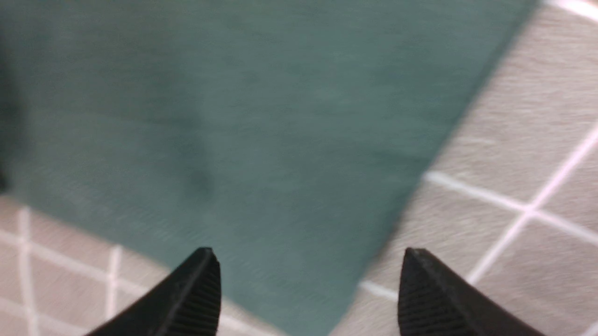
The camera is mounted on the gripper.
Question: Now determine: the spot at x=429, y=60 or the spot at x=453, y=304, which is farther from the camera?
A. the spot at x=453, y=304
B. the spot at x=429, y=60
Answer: B

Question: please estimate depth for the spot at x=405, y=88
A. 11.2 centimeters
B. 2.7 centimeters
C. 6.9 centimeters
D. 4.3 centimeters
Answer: A

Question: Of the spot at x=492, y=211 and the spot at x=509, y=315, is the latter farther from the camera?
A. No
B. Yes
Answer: A

